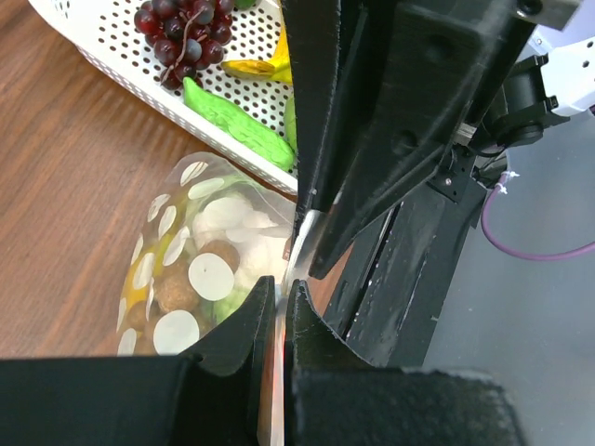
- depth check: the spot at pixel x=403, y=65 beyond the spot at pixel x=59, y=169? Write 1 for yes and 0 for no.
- 0
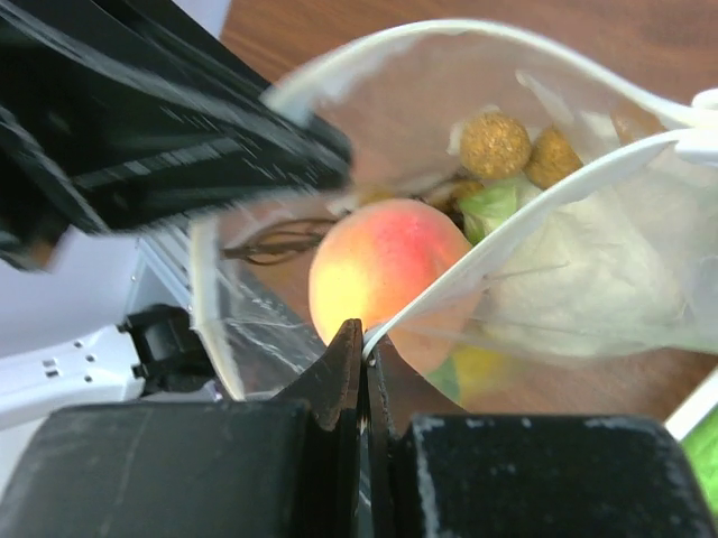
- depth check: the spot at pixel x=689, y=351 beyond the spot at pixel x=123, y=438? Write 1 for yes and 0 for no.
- 1
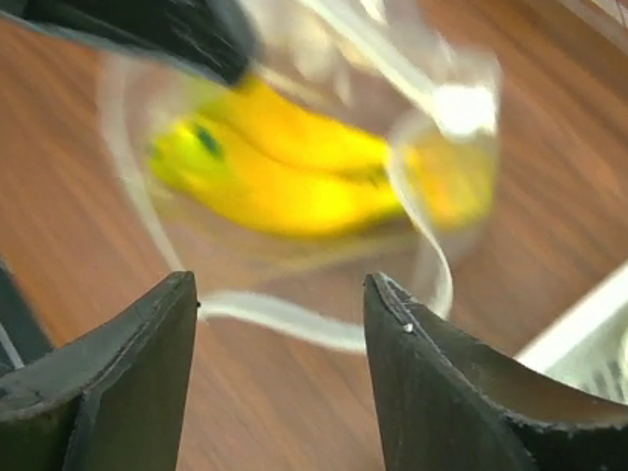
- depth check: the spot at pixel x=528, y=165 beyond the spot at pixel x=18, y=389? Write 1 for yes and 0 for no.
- 1
